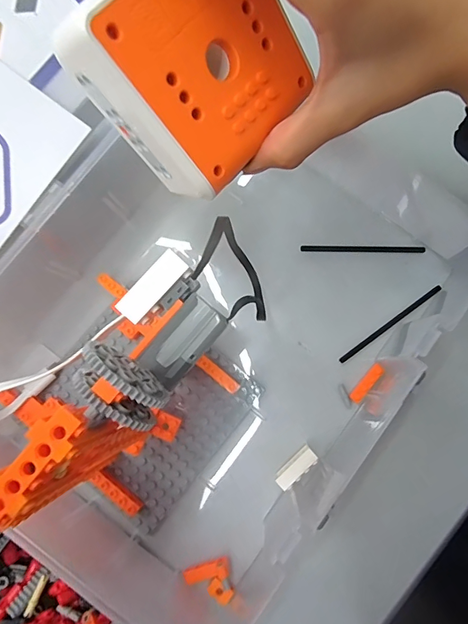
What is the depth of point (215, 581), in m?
0.27
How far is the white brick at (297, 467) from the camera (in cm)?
28.7
